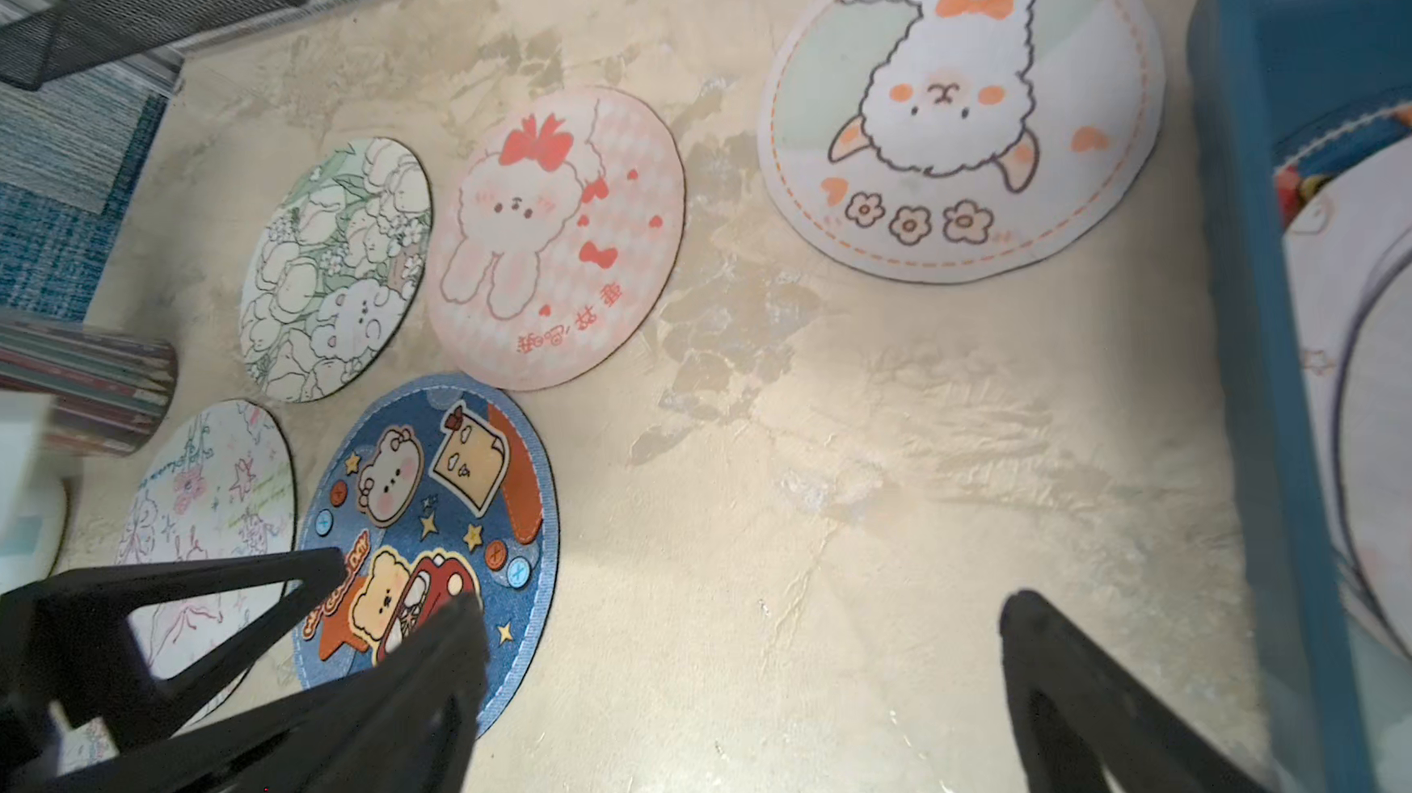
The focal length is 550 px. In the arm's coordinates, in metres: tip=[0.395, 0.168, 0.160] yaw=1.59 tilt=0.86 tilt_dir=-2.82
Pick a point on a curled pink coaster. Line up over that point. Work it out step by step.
Curled pink coaster: at (558, 242)
Going straight down, the gripper lands at: (862, 577)
Offset right in the image ~ -0.164 m
Offset up in the image ~ 0.163 m
Image right, in the arm's axes = (cos(yaw), sin(yaw)) = (cos(1.59), sin(1.59)) = (-0.019, 1.000)
Image up, in the arm's axes = (-sin(yaw), cos(yaw)) = (-1.000, -0.019)
Move = offset right * image right + offset up * image up = -0.164 * (-0.019, 1.000) + 0.163 * (-1.000, -0.019) = (-0.160, -0.167) m
New position = tip + move = (0.395, 0.168) + (-0.160, -0.167) = (0.235, 0.001) m
Length of the move = sqrt((-0.160)**2 + (-0.167)**2) = 0.231 m
Lined up to begin with (within 0.02 m)? 0.231 >= 0.02, so no
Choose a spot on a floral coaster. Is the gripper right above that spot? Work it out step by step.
Floral coaster: at (337, 262)
Going straight down, the gripper lands at: (862, 577)
Offset right in the image ~ -0.350 m
Offset up in the image ~ 0.179 m
Image right, in the arm's axes = (cos(yaw), sin(yaw)) = (cos(1.59), sin(1.59)) = (-0.019, 1.000)
Image up, in the arm's axes = (-sin(yaw), cos(yaw)) = (-1.000, -0.019)
Move = offset right * image right + offset up * image up = -0.350 * (-0.019, 1.000) + 0.179 * (-1.000, -0.019) = (-0.172, -0.353) m
New position = tip + move = (0.395, 0.168) + (-0.172, -0.353) = (0.223, -0.185) m
Length of the move = sqrt((-0.172)**2 + (-0.353)**2) = 0.393 m
Lined up (within 0.02 m)? 0.393 >= 0.02, so no
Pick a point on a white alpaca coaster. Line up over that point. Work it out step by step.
White alpaca coaster: at (957, 128)
Going straight down, the gripper lands at: (862, 577)
Offset right in the image ~ 0.058 m
Offset up in the image ~ 0.183 m
Image right, in the arm's axes = (cos(yaw), sin(yaw)) = (cos(1.59), sin(1.59)) = (-0.019, 1.000)
Image up, in the arm's axes = (-sin(yaw), cos(yaw)) = (-1.000, -0.019)
Move = offset right * image right + offset up * image up = 0.058 * (-0.019, 1.000) + 0.183 * (-1.000, -0.019) = (-0.184, 0.055) m
New position = tip + move = (0.395, 0.168) + (-0.184, 0.055) = (0.211, 0.223) m
Length of the move = sqrt((-0.184)**2 + 0.055**2) = 0.192 m
Lined up to begin with (within 0.02 m)? 0.192 >= 0.02, so no
